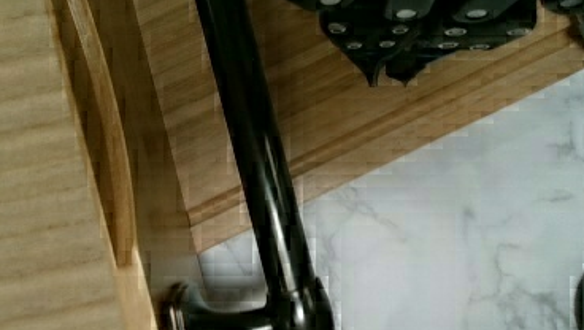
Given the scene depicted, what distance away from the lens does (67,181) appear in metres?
0.270

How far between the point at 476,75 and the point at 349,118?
0.245ft

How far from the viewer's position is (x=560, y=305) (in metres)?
0.281

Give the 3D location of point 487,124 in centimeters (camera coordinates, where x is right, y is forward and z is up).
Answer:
(11.3, 28.3, 2.3)

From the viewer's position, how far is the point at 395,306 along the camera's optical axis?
28.0 centimetres

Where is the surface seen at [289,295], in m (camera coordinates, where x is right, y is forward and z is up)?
(-0.001, 0.203, -0.054)

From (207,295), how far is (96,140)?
131 mm

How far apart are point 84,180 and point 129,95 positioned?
7.9 cm

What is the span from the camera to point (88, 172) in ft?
0.590

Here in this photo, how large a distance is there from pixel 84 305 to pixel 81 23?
15.7 centimetres

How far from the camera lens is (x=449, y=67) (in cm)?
27.6

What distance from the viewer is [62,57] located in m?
0.181

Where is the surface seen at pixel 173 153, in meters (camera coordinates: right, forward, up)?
(-0.066, 0.274, 0.007)

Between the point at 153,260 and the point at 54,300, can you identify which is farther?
the point at 54,300

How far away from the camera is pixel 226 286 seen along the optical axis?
28.1 cm

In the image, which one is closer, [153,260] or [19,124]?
[153,260]

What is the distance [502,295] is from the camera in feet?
0.921

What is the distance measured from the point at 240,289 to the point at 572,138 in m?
0.209

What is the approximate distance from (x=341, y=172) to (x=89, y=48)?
14.3 centimetres

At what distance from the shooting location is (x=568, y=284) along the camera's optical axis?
281mm
